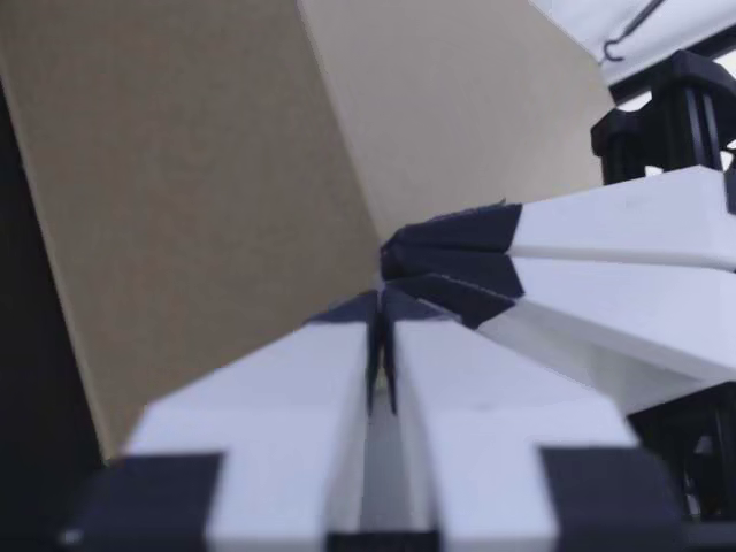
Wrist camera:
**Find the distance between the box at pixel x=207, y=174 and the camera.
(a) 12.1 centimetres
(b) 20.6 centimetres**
b

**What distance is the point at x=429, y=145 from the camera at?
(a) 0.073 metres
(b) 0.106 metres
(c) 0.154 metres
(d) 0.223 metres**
d

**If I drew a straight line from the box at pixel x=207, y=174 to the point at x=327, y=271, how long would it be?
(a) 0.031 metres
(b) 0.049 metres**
b

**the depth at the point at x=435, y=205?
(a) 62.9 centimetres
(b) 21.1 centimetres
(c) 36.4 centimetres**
b

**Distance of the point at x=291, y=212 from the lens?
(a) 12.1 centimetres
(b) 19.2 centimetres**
b

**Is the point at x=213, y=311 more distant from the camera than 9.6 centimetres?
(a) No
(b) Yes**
b

